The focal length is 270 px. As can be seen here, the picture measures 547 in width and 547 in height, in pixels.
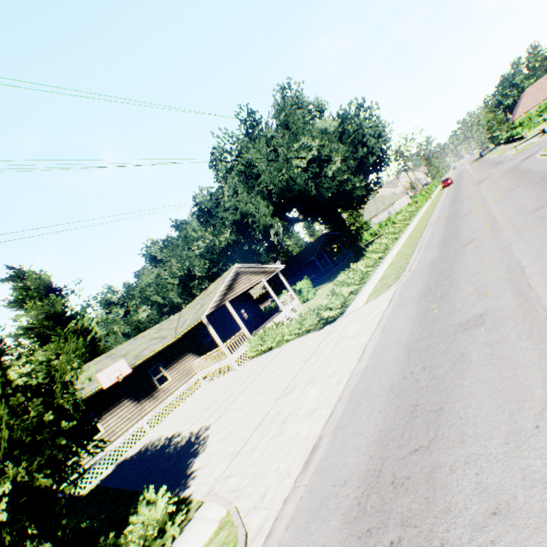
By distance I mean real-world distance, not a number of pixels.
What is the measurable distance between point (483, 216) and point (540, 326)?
43.5 feet

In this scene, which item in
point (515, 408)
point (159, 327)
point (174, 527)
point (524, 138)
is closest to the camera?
point (515, 408)

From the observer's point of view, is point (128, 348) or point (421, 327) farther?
point (128, 348)

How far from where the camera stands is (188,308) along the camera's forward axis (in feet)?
88.5

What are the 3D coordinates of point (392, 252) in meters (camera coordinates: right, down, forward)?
(10.19, -1.79, 23.38)

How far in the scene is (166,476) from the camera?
10.1 meters

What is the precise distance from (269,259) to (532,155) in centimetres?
3993

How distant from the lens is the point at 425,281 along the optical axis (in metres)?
11.8

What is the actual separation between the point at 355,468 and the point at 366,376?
299 centimetres

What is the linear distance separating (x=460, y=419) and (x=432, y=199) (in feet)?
174

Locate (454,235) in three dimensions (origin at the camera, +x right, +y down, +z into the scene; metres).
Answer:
(10.57, -2.22, 16.00)

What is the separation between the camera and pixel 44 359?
23.9 feet

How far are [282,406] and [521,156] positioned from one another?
35.4m

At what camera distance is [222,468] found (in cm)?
802

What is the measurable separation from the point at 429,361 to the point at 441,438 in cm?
236

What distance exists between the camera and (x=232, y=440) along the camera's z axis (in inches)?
369

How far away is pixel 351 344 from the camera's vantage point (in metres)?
10.3

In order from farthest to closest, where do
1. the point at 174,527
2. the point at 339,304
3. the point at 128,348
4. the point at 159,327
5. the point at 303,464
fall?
the point at 159,327 > the point at 128,348 > the point at 339,304 > the point at 174,527 > the point at 303,464

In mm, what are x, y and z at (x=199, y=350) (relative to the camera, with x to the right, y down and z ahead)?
(-6276, 6567, 23219)

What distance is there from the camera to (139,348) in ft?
70.2

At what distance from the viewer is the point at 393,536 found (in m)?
3.57

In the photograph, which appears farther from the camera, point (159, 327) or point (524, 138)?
point (524, 138)
